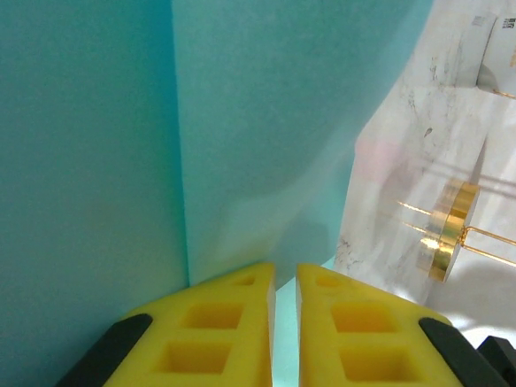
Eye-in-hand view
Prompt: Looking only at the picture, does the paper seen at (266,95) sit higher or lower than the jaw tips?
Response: higher

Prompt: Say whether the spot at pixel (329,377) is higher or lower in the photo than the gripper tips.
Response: lower

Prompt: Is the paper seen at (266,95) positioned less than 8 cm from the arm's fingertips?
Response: yes

